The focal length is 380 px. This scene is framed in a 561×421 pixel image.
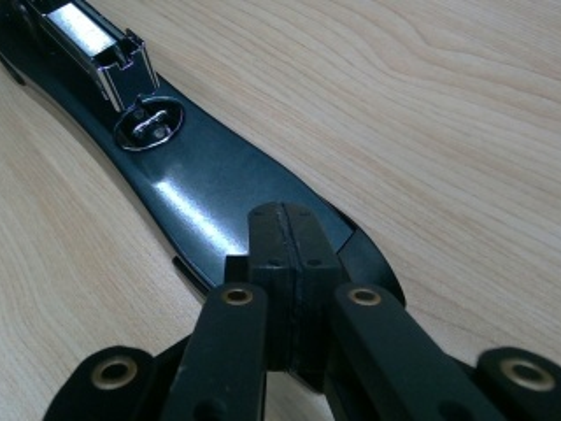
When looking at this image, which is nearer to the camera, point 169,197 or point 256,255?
point 256,255

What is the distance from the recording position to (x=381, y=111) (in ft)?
0.541

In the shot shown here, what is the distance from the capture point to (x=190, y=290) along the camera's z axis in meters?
0.125

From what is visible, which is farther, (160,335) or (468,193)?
(468,193)

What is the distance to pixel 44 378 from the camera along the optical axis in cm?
11.1

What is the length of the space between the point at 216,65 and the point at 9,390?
0.504 feet

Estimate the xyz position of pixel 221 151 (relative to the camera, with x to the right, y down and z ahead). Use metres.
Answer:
(-0.022, -0.021, 0.138)

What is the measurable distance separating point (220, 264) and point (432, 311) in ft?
0.221

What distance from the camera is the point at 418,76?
17.5 cm

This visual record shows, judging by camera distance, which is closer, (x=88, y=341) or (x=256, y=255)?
(x=256, y=255)

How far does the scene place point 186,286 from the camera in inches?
4.96

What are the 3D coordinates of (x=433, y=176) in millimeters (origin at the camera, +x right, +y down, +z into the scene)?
(57, -13, 148)

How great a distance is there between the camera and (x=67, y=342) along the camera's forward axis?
0.382ft

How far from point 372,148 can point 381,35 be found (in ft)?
0.232

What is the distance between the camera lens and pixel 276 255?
74mm

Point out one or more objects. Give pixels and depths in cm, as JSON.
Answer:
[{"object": "shiny metal box-shaped bracket", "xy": [93, 41], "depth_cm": 12.7}, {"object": "small oval metal fitting", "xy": [151, 123], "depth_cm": 14.1}]

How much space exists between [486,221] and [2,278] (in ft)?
0.564

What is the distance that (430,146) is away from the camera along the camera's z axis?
6.10 inches
